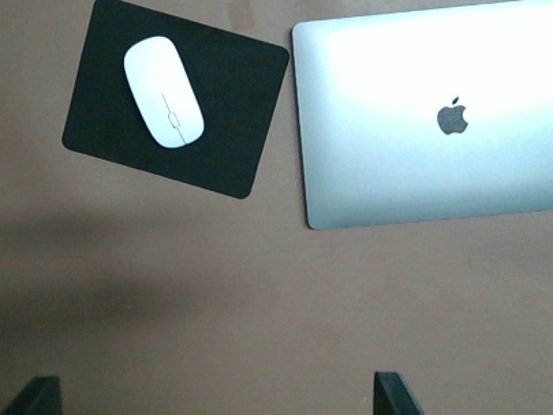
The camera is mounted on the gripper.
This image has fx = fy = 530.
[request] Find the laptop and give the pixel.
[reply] x=449, y=108
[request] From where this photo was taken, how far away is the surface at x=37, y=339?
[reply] About 59.1 centimeters
